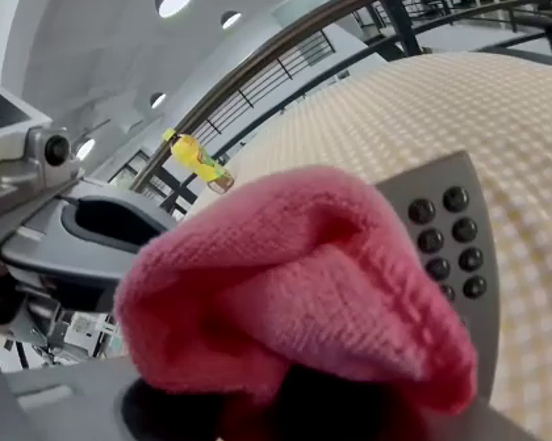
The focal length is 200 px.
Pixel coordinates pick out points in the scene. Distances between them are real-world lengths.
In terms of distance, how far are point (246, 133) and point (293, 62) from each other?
24.092 ft

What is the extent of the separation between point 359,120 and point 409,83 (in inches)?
5.65

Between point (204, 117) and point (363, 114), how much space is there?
781 millimetres

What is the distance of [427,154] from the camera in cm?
19.7

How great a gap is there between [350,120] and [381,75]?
0.21m

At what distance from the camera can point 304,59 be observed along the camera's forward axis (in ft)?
19.83

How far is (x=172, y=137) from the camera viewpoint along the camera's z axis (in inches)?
17.05

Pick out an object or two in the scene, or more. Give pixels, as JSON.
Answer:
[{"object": "keypad", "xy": [452, 235]}, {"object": "pink cloth", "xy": [287, 284]}]

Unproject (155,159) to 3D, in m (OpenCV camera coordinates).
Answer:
(-0.694, -0.368, 1.021)

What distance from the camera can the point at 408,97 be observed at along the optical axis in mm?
288

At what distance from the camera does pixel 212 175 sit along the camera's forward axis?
1.642 ft

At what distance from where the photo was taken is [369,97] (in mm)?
366

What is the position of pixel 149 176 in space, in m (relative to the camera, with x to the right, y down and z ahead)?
(-0.788, -0.288, 1.094)

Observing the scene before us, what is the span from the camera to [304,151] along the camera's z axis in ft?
1.26

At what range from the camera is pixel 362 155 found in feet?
0.88
